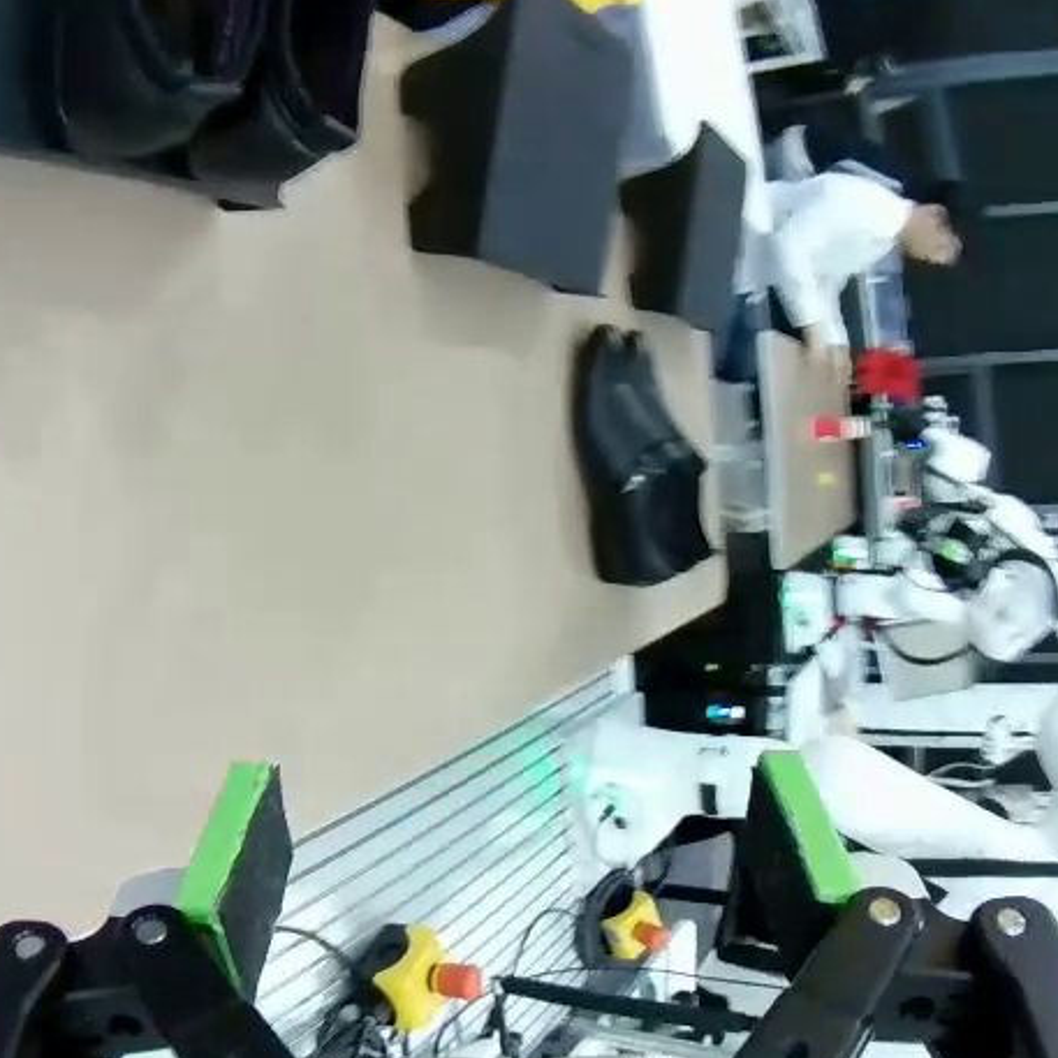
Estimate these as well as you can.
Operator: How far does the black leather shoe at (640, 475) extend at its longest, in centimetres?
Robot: 26.3
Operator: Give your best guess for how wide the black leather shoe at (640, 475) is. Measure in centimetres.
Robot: 11.4
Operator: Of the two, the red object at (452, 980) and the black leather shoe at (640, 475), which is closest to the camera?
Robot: red object
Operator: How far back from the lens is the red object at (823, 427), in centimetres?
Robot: 238.5
